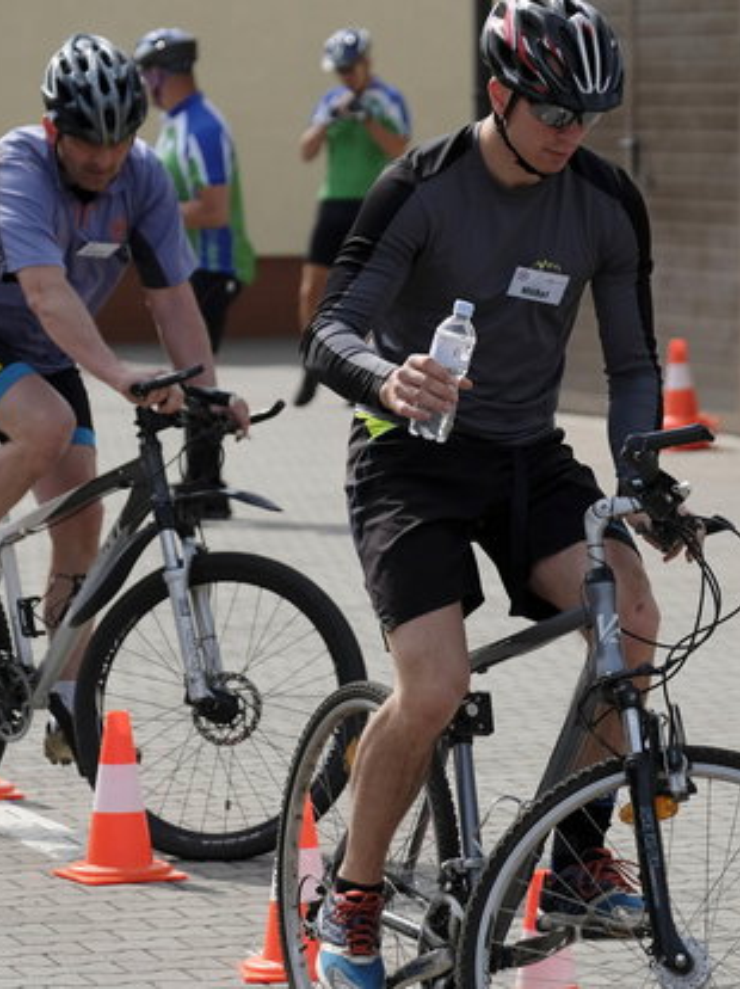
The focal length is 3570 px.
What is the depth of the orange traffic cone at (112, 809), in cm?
775.8
